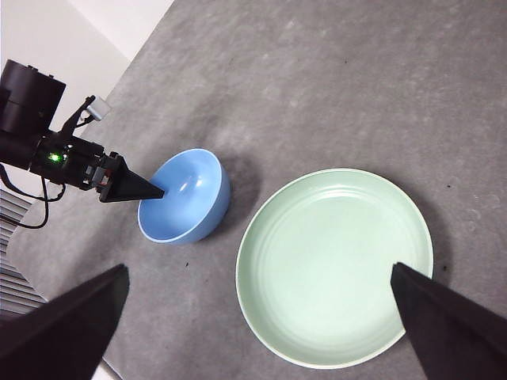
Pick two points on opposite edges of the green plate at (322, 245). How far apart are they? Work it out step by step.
True span ≈ 19.9 cm
Opposite edges: (288, 359), (375, 174)
Apparent span = sqrt((375 - 288)^2 + (359 - 174)^2) = 204 px
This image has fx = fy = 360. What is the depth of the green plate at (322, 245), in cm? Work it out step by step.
Distance = focal length * true span / apparent span = 360 * 19.9 / 204 = 35.1 cm
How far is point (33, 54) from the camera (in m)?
1.21
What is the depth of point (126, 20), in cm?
125.5
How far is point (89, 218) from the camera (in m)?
0.63
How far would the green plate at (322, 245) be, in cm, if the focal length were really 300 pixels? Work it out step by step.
Distance = focal length * true span / apparent span = 300 * 19.9 / 204 = 29.3 cm
